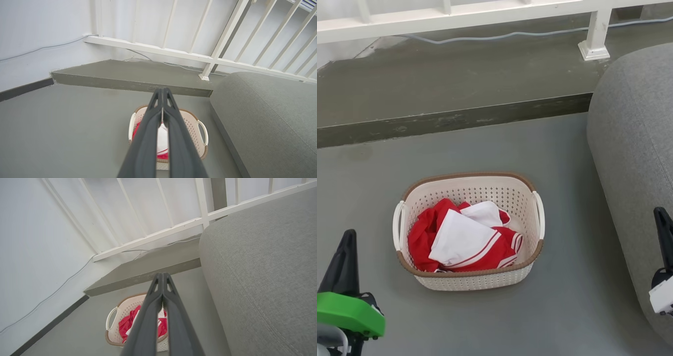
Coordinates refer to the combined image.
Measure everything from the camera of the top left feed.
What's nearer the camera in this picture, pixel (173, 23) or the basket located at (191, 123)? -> the basket located at (191, 123)
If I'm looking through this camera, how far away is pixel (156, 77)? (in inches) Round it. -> 32 in
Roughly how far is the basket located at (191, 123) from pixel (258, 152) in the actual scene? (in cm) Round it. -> 24 cm
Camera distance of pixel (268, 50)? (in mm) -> 893 mm
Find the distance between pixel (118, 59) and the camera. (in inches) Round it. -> 36 in
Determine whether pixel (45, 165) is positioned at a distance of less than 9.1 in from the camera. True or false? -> false
